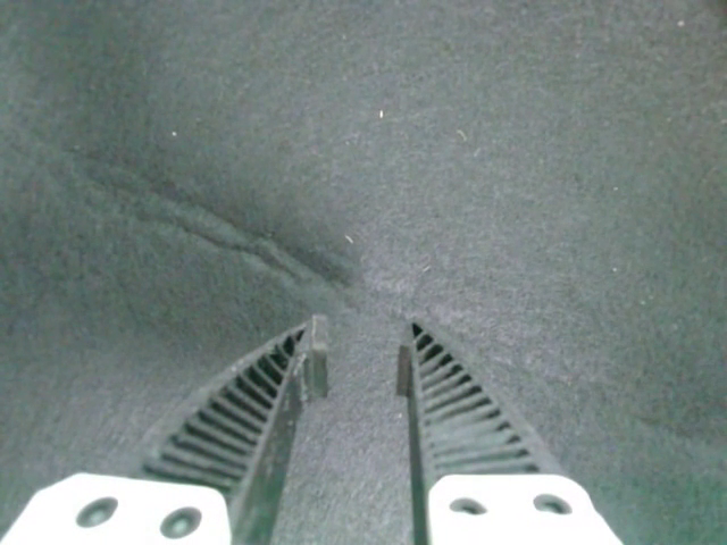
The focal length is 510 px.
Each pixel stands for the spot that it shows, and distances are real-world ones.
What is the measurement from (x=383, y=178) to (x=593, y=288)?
0.079 m

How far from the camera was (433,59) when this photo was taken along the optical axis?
18.1 cm

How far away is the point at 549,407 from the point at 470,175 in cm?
8.0

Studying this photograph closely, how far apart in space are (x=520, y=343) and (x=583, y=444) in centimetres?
3.6

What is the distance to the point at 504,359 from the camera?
6.49 inches

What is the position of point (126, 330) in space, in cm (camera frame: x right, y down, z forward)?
(-7.3, 1.7, 15.9)

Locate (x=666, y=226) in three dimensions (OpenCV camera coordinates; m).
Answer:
(0.103, -0.017, 0.175)

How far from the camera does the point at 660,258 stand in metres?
0.173

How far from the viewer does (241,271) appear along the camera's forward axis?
0.166 meters

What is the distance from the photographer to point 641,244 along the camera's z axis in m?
0.173

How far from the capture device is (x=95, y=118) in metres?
0.172

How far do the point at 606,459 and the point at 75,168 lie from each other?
0.194 metres

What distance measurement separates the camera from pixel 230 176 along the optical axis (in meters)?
0.168

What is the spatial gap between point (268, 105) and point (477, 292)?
9.4cm

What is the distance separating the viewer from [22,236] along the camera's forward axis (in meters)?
0.162

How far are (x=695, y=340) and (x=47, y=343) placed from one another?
20.4cm

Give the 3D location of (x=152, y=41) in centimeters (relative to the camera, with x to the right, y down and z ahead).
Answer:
(-7.2, -8.0, 17.5)

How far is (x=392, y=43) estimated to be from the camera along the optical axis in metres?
0.181
